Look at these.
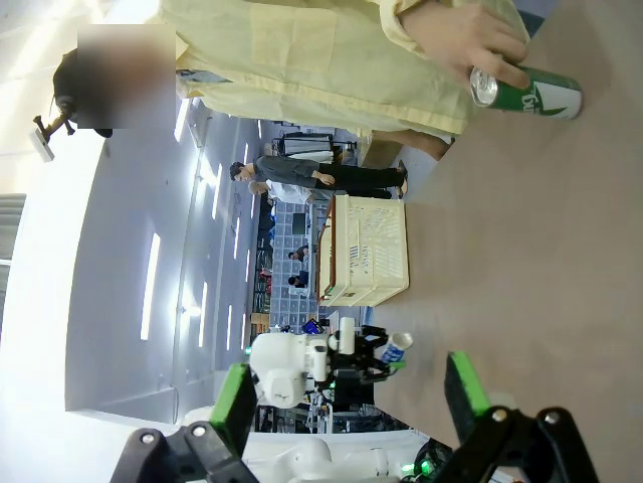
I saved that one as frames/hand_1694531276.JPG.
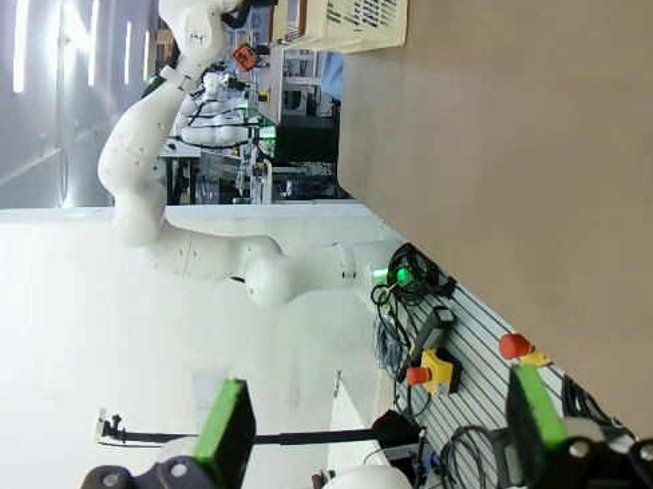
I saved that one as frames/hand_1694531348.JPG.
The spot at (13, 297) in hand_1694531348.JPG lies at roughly 71.6 in from the camera.
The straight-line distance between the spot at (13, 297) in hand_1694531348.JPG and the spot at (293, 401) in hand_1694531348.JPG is 54.0 in.
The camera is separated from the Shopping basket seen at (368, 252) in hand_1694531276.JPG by 36.8 in.
